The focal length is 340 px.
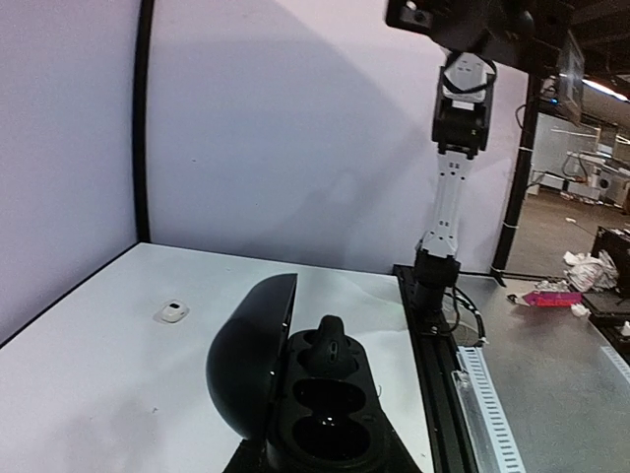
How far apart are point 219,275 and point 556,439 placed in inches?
28.74

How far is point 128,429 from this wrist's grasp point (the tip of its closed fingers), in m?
0.389

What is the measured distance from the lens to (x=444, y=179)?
1.682ft

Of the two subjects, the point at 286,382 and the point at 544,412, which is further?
the point at 544,412

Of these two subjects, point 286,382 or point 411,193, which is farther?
point 411,193

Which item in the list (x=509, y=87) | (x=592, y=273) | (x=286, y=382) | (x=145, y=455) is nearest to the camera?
(x=286, y=382)

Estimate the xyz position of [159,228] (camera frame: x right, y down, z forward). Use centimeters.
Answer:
(-44.0, -2.9, 94.0)

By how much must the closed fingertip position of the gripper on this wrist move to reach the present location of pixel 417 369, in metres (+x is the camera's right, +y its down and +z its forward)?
(0.175, 0.158, 0.407)

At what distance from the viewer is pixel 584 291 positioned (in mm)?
2328

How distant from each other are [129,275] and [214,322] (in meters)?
0.286

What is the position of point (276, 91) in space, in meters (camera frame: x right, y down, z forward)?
(-0.077, -0.354, 0.762)

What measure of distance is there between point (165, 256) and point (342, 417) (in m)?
0.838

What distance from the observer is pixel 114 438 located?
12.72 inches

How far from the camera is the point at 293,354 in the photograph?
86 mm

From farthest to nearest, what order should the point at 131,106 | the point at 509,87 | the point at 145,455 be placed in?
the point at 131,106 > the point at 509,87 > the point at 145,455

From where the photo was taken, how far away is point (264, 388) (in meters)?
0.073

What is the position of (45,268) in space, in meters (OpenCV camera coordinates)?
(-0.552, 0.064, 0.562)

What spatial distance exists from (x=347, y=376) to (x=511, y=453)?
0.433 metres

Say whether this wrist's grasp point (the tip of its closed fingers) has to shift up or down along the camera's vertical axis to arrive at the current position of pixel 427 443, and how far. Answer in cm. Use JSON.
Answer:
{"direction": "down", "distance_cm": 20.9}

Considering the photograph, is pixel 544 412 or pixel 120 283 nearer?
pixel 544 412

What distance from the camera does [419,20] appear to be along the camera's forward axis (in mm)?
154

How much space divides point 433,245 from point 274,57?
1.854 ft

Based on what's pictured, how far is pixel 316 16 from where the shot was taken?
0.684 m

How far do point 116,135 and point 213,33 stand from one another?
36.2 centimetres

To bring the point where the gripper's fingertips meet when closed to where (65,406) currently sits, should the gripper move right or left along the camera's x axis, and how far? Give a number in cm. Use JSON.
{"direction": "left", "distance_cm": 34.0}

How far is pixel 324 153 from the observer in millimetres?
801

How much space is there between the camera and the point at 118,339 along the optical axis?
502mm
